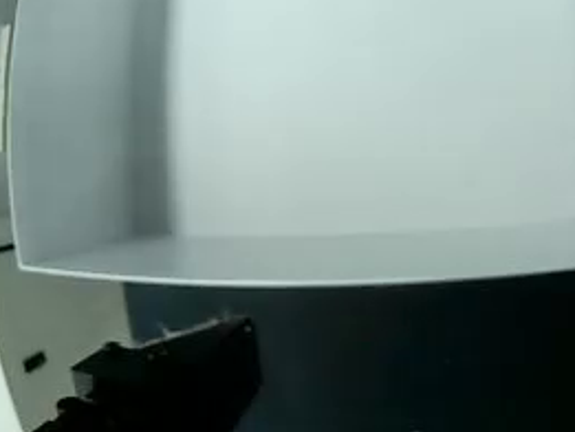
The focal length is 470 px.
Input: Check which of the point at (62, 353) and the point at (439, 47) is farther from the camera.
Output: The point at (62, 353).
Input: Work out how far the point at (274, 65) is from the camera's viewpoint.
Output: 34.9 cm.
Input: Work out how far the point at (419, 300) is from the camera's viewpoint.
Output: 34.0 cm.
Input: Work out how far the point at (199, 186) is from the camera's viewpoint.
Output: 38.0 cm.
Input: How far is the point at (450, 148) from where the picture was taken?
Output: 31.9 cm.
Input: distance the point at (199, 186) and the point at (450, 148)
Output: 20.1 cm.
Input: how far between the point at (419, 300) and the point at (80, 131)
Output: 29.2 cm.
